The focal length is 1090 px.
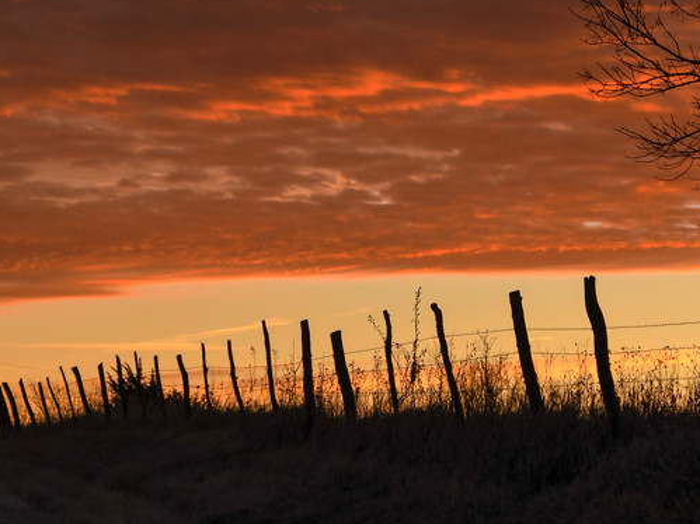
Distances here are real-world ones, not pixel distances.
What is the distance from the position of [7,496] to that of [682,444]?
11.7 m

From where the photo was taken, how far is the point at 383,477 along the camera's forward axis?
16.7m

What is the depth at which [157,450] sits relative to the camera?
25.2m

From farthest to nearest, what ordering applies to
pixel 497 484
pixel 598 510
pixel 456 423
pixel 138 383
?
pixel 138 383 > pixel 456 423 > pixel 497 484 > pixel 598 510

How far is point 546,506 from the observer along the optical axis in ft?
44.1

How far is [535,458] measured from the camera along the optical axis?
48.8 feet

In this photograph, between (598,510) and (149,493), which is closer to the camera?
(598,510)

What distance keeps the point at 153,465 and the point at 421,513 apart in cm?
988

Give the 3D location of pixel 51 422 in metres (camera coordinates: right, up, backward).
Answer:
(-12.26, -6.57, -46.62)

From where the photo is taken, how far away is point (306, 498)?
17.2 metres

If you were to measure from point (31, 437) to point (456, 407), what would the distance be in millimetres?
25005

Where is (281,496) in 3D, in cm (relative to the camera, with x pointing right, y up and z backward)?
(-106, -367, -1755)

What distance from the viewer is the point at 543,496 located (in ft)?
45.4

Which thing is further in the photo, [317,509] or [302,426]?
[302,426]

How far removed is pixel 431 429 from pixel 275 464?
333cm

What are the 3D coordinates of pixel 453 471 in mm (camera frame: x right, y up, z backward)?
(1499, -2995, -15837)

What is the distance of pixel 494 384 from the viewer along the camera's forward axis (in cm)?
1864

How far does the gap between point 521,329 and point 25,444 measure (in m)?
23.1

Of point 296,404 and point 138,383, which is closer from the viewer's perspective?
point 296,404

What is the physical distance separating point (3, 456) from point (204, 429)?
947cm

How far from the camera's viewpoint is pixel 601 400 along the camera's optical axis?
52.8ft

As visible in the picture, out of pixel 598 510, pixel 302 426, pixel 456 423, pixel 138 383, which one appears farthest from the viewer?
pixel 138 383

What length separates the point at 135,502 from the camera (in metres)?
19.0
